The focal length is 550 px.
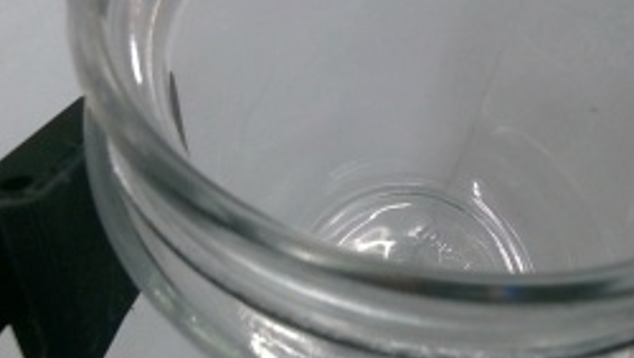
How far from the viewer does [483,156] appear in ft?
0.614

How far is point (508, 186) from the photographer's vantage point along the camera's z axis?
7.20 inches

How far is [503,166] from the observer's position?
0.609ft

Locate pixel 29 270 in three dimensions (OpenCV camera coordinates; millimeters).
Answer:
(-36, 11, 75)

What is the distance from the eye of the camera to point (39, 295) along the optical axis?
7.7cm

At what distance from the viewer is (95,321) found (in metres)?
0.083

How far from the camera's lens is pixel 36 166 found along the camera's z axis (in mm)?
77

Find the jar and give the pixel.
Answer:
(472, 140)

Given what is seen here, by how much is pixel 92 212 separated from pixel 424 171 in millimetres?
127

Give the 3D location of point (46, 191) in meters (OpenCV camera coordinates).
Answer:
(-0.033, 0.001, 0.073)

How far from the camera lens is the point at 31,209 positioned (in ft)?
0.235

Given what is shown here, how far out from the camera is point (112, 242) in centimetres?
8.1
